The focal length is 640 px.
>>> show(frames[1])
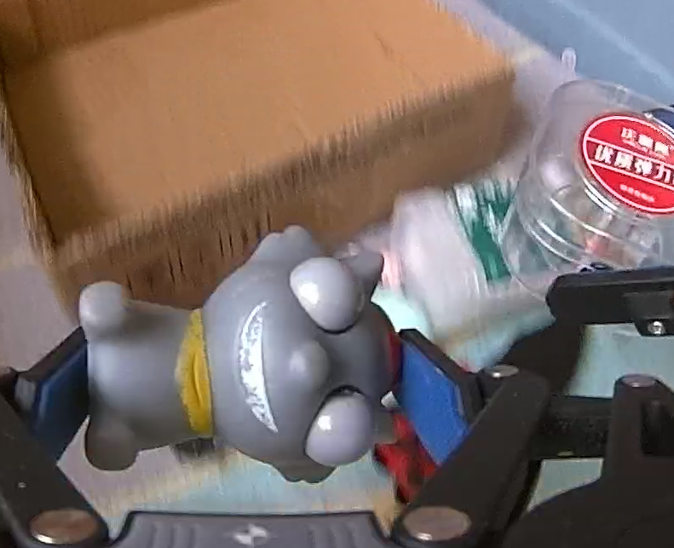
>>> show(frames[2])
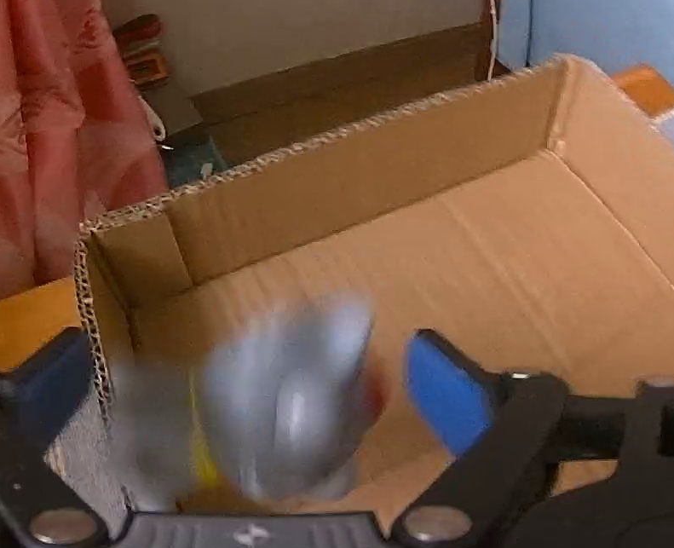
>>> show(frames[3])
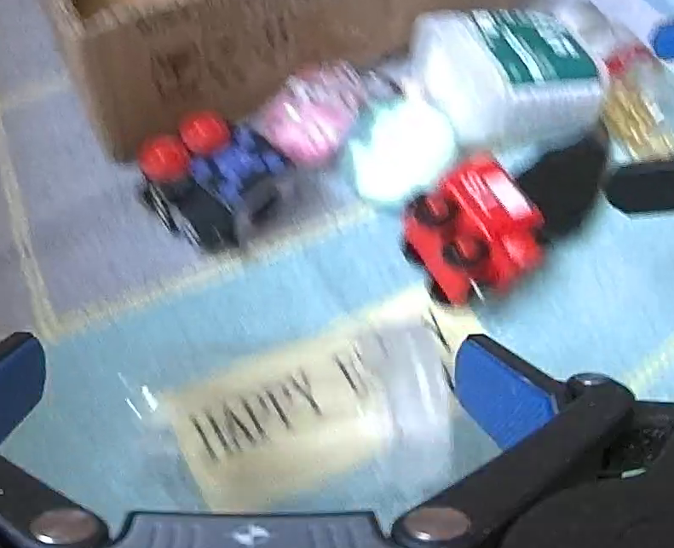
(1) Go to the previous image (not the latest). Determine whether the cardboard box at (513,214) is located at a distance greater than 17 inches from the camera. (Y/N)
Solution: N
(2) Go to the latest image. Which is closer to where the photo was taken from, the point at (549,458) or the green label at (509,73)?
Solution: point at (549,458)
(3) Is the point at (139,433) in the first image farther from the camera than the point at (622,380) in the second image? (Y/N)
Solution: N
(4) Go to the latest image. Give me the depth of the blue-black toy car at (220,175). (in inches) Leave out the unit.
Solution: 9.5
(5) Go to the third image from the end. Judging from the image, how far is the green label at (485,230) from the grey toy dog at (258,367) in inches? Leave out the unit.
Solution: 7.6
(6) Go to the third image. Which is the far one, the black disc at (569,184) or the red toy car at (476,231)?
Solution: black disc
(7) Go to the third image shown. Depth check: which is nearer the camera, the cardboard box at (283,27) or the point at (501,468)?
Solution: point at (501,468)
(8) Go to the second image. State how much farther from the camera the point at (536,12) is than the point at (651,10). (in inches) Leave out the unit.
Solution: 8.9
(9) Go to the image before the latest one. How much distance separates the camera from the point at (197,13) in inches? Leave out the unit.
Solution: 38.4
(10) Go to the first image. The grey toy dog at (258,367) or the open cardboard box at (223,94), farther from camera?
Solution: open cardboard box
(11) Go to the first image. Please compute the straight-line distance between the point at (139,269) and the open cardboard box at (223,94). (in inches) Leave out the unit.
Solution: 6.7
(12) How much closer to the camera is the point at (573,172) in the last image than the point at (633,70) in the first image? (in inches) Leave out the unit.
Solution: 16.0
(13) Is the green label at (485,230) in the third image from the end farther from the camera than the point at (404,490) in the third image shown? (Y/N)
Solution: Y
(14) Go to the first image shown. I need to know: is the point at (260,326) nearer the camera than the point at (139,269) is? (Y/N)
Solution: Y
